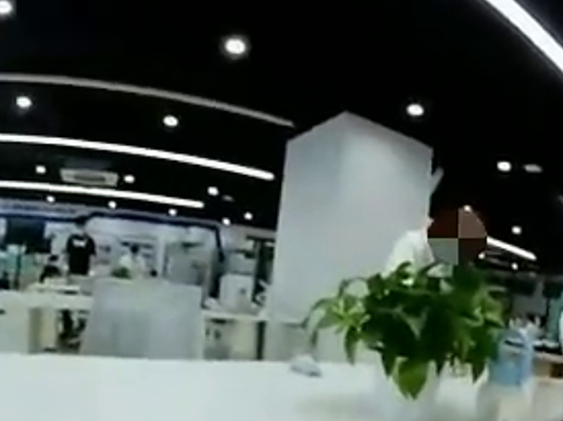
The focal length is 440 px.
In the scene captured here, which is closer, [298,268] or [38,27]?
[38,27]

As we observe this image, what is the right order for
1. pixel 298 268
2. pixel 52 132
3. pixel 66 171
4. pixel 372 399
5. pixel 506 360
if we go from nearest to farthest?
1. pixel 506 360
2. pixel 372 399
3. pixel 298 268
4. pixel 52 132
5. pixel 66 171

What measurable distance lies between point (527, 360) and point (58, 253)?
4931 millimetres

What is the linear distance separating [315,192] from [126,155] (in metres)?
2.439

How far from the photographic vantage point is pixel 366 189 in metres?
3.283

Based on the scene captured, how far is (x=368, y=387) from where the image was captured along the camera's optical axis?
100.2 centimetres

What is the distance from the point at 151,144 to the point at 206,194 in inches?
36.38

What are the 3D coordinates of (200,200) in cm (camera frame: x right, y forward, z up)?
(-96.3, 517.8, 14.1)

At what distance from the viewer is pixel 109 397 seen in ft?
2.234

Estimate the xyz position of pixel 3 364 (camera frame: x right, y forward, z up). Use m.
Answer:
(-0.628, 0.784, -0.305)

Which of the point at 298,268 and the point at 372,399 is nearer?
the point at 372,399

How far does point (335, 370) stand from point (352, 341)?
408 millimetres

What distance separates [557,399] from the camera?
21.15 inches

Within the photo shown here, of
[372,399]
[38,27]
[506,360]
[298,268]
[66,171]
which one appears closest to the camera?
[506,360]

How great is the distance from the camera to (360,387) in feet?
3.253

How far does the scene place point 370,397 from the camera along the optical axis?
89.3 centimetres

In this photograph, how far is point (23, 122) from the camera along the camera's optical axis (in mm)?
4007

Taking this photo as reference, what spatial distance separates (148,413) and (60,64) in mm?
3358

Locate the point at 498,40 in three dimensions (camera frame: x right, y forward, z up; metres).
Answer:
(1.368, 2.449, 1.202)

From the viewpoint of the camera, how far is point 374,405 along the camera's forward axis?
828mm

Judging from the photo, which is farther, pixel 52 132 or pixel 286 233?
pixel 52 132

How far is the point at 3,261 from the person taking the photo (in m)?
4.214

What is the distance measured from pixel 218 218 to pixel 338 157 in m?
2.257
